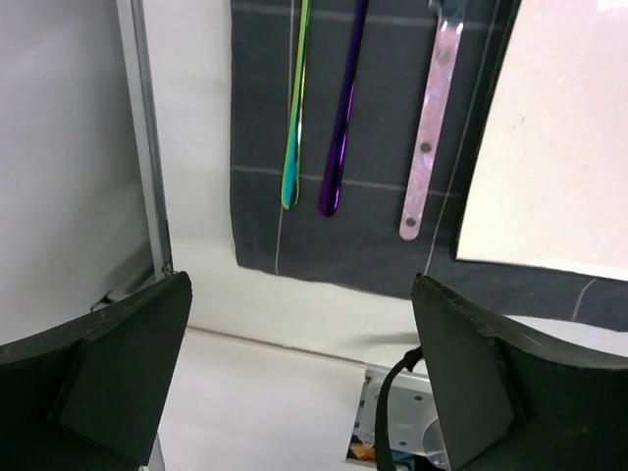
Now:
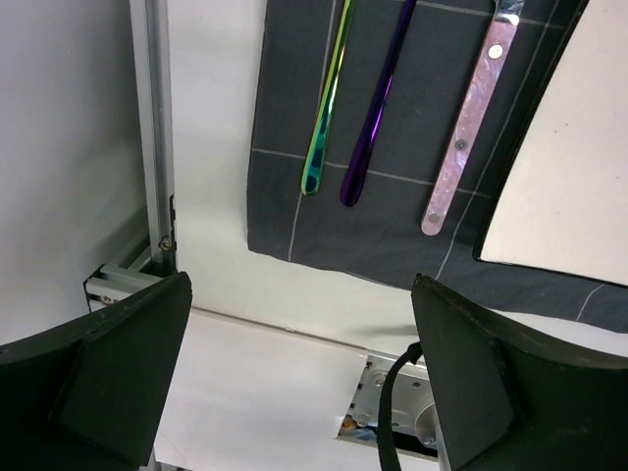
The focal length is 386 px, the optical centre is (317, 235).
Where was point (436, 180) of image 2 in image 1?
[407, 184]
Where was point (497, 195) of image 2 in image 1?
[466, 193]
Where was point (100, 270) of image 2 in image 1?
[107, 296]
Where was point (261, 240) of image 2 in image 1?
[248, 255]
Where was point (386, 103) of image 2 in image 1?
[351, 114]
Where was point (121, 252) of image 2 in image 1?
[127, 279]
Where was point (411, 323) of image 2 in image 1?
[407, 329]
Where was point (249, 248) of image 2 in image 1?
[238, 264]
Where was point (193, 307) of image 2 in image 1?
[193, 328]
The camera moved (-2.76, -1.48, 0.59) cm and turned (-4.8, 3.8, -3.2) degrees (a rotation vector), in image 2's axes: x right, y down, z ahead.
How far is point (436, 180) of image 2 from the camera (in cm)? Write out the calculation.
Match in image 1: (407, 184)
Lens distortion: small
With the camera's turn undone = (407, 184) rotated by (4.8, -3.8, 3.2) degrees = (385, 156)
Disparity in x = 385 - 436 = -51 px
Pixels from centre = 385 - 317 = 68 px
Depth = (focal length · move right - pixels from centre · move ahead) / disparity = (386 · (-2.76) - 68 · 0.59) / (-51) = (-1065.36 - 40.12) / (-51) = -1105.48 / (-51) = 21.7 cm
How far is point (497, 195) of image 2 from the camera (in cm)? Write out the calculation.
Match in image 1: (466, 193)
Lens distortion: small
With the camera's turn undone = (466, 193) rotated by (4.8, -3.8, 3.2) degrees = (442, 169)
Disparity in x = 442 - 497 = -55 px
Pixels from centre = 442 - 317 = 125 px
Depth = (focal length · move right - pixels from centre · move ahead) / disparity = (386 · (-2.76) - 125 · 0.59) / (-55) = (-1065.36 - 73.75) / (-55) = -1139.11 / (-55) = 20.7 cm
